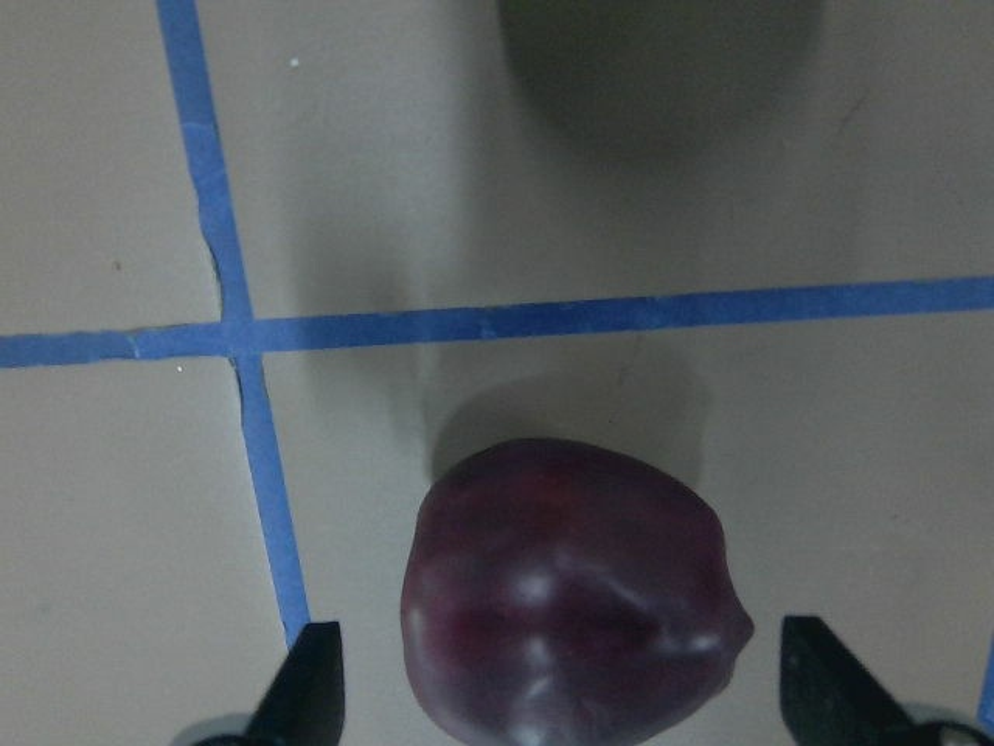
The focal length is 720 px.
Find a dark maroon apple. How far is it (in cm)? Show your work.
Position in the image: (575, 614)
Endpoints: (403, 592), (733, 592)
Size in the image = 733 - 403 = 330 px
Actual size ≈ 8.2 cm
Distance = focal length * actual size / size in the image = 720 * 8.2 / 330 = 17.9 cm
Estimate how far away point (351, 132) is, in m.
0.187
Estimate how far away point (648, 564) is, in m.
0.168
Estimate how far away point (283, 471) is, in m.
0.221
